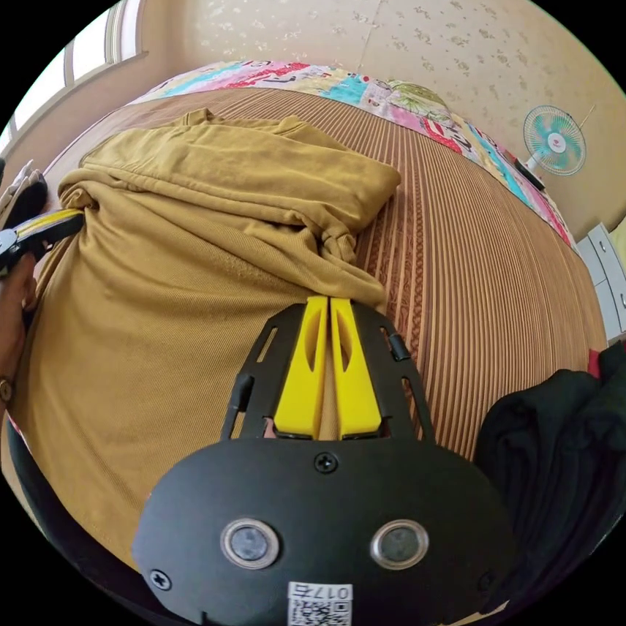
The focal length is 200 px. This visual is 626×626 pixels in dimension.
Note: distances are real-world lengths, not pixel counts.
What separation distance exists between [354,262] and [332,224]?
35mm

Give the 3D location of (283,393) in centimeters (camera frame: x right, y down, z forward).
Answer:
(-1.1, 2.9, 7.1)

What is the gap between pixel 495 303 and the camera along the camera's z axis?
7.67 inches

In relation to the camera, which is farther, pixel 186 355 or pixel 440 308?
pixel 440 308

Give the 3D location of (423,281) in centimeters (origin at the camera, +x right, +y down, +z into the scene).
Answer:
(11.2, -3.2, 18.9)

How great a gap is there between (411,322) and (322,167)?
181mm

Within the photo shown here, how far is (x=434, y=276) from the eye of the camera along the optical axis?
0.632ft

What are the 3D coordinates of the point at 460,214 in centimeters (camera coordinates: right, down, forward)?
(22.8, -15.3, 24.5)

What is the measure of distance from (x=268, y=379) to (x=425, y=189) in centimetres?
33.9

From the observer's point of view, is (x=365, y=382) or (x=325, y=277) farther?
(x=325, y=277)

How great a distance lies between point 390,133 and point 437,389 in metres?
0.487

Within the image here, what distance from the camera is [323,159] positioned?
0.624ft

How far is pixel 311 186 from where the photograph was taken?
0.547 ft

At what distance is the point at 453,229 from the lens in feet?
0.744

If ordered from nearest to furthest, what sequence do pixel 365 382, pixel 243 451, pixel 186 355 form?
pixel 243 451 < pixel 365 382 < pixel 186 355

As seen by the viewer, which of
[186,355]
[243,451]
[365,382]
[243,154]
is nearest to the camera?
[243,451]

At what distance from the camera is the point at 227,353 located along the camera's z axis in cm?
12.9

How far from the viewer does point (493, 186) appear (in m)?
0.336

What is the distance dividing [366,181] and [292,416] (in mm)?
220

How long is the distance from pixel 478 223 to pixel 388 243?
0.213 meters

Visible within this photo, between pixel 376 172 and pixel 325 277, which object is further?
pixel 376 172

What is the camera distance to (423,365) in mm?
159

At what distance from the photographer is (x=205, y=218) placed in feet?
0.493
